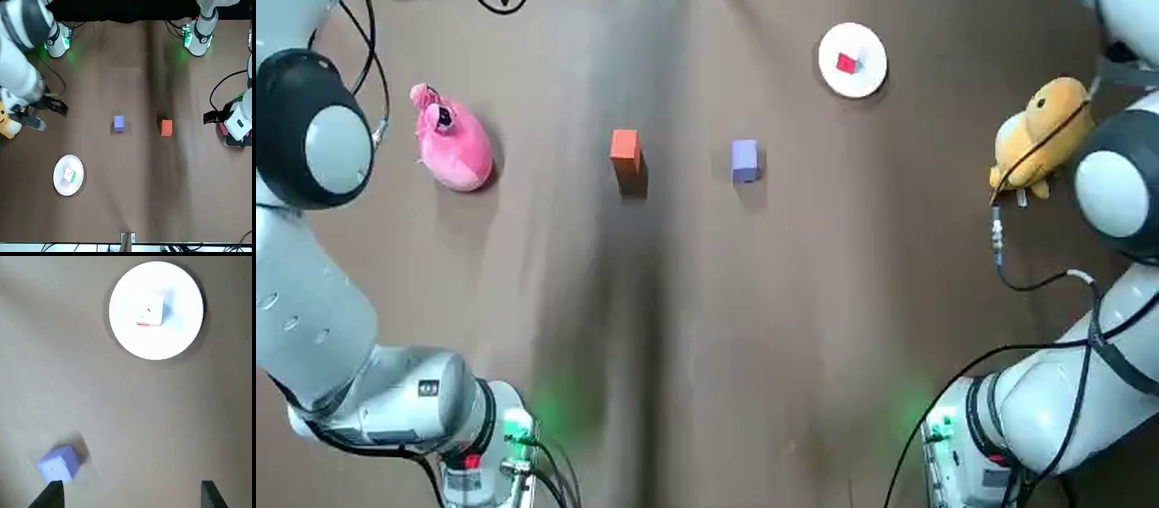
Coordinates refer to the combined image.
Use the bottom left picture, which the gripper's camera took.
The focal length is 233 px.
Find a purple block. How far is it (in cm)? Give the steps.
Position in the image: (59, 462)
Endpoints: (42, 475), (78, 455)
Size in pixels = √((78 − 42)² + (475 − 455)²) = 41 px
Actual size ≈ 8.8 cm
Depth = focal length × actual size / size in pixels = 233 × 8.8 / 41 = 50.0 cm
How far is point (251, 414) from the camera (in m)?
0.52
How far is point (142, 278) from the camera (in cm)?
45.2
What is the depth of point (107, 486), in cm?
56.7
